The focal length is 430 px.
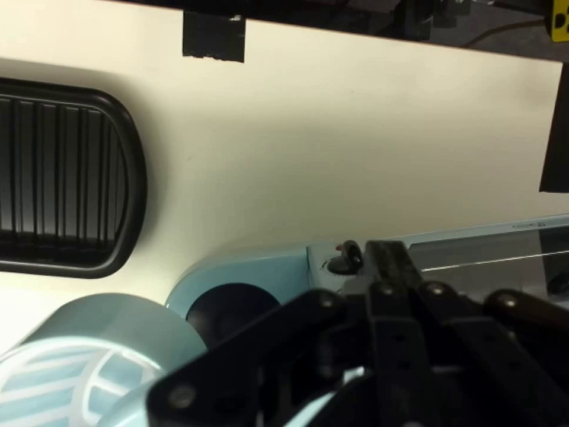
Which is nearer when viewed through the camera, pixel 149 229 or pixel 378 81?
pixel 378 81

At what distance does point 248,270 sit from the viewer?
38.8 centimetres

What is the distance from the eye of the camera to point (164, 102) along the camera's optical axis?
373mm

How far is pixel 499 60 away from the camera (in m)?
0.361

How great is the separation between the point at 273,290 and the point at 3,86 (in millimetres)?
273

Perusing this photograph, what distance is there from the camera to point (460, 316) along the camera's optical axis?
10.6 centimetres

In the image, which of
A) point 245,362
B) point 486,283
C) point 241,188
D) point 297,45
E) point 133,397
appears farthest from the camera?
point 241,188

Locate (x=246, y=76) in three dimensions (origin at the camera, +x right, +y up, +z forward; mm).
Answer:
(-32, 115, 368)

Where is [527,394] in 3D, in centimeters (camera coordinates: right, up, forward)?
(4.3, -3.2, 7.6)

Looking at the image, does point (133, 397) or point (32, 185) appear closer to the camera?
point (133, 397)

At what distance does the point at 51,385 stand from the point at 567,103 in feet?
1.438

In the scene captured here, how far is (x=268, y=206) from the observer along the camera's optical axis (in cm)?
39.3

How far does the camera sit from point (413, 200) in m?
0.391

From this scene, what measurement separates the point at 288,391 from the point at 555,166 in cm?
37.5

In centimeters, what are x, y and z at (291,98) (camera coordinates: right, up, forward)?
(0.6, 9.9, 37.2)

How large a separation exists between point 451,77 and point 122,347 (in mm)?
323

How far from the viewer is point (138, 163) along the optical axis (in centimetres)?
35.7

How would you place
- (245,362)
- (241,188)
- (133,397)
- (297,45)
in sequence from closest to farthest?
(245,362) → (133,397) → (297,45) → (241,188)

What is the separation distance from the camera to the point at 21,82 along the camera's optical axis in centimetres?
35.5

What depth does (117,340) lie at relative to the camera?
220mm

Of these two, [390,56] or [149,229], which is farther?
[149,229]

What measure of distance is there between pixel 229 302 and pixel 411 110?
23.1cm

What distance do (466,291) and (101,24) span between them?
1.114 feet
